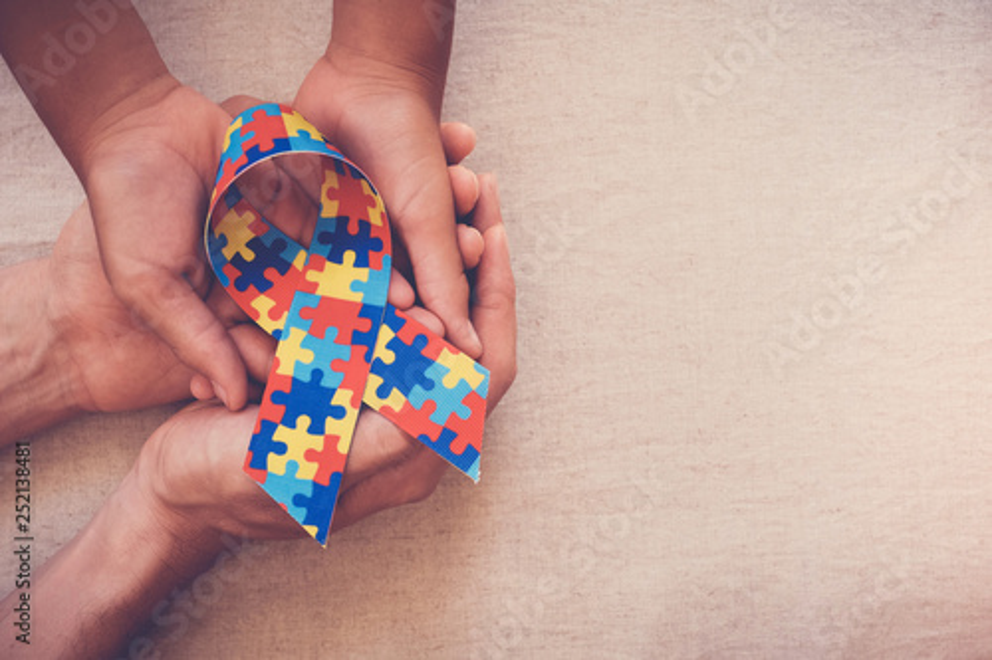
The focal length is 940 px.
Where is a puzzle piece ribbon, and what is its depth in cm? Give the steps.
Location: (332, 326)
Edges: (252, 108), (324, 544)
Apparent size = sqrt((324 - 252)^2 + (544 - 108)^2) = 442 px
True size: about 16.5 cm
Depth = focal length * true size / apparent size = 940 * 16.5 / 442 = 35.1 cm
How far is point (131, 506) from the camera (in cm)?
36.7
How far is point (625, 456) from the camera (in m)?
0.40
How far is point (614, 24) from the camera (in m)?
0.42
